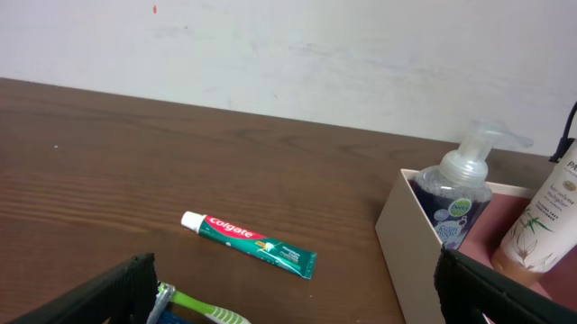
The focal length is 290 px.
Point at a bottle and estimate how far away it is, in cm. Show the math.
Pixel: (453, 193)
Edges: (442, 160), (492, 195)
Size in the image = sqrt((492 - 442)^2 + (195 - 160)^2) = 61 px
Real size ≈ 6.3 cm
Depth = focal length * real size / size in the image = 290 * 6.3 / 61 = 30.0 cm
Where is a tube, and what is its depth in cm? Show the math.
Pixel: (293, 259)
Edges: (182, 220), (313, 266)
Size in the image = sqrt((313 - 182)^2 + (266 - 220)^2) = 139 px
Real size ≈ 14.5 cm
Depth = focal length * real size / size in the image = 290 * 14.5 / 139 = 30.3 cm
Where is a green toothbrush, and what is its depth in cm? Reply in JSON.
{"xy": [203, 309], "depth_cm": 23.9}
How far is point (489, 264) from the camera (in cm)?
34.9
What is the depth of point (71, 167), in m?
0.370
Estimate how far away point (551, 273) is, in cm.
33.0
